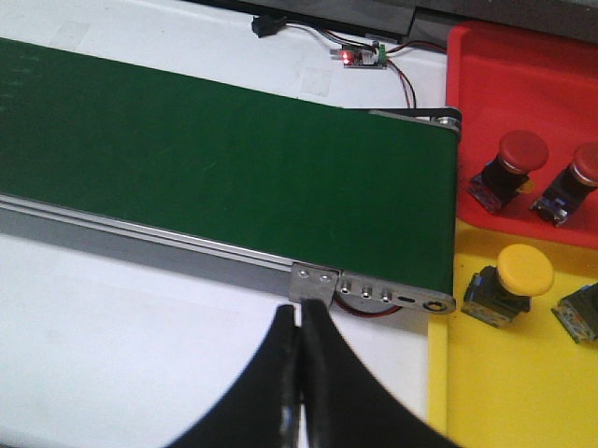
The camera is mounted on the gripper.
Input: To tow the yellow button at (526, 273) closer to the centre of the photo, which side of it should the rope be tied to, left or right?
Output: left
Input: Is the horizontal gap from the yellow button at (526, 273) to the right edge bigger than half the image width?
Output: no
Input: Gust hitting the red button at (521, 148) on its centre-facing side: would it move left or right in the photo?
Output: right
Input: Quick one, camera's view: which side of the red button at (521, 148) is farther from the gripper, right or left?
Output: right
